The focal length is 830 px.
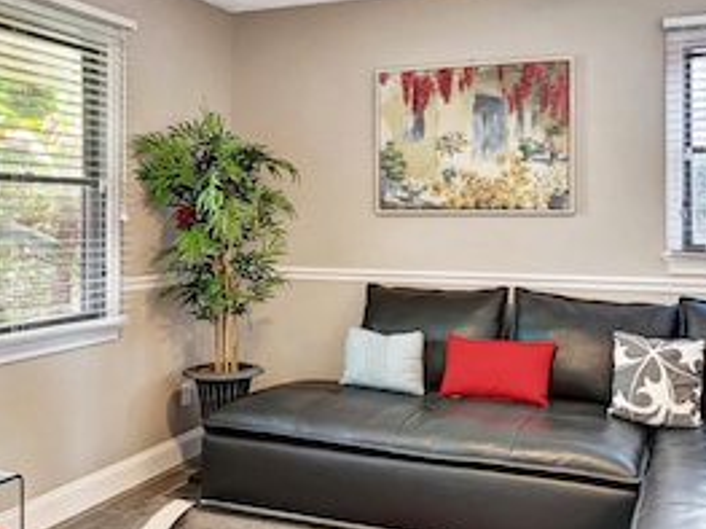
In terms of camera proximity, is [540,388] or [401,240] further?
[401,240]

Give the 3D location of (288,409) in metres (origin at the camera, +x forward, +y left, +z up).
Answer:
(3.80, 0.29, -0.63)

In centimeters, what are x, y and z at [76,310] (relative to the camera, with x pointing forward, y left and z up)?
(378, 125, -19)

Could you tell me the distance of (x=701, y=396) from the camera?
3.63 metres

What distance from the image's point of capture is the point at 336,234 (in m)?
4.76

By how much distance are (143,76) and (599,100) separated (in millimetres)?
2312

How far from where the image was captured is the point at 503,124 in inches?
170

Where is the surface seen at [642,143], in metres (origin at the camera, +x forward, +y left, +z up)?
(4.08, -1.43, 0.61)

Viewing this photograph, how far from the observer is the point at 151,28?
4123 millimetres

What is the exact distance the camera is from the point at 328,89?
470 cm

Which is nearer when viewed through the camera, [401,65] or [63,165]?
[63,165]

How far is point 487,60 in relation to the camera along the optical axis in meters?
4.33

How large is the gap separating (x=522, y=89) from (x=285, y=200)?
55.6 inches

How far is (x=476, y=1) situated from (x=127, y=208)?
213 cm

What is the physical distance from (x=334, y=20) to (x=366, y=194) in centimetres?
103

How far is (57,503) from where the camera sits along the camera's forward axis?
12.0 feet

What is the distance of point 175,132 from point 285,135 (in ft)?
2.78

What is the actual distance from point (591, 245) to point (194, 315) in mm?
2114

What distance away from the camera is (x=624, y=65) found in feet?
13.4

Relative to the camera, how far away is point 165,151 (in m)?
4.02

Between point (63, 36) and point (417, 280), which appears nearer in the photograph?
point (63, 36)
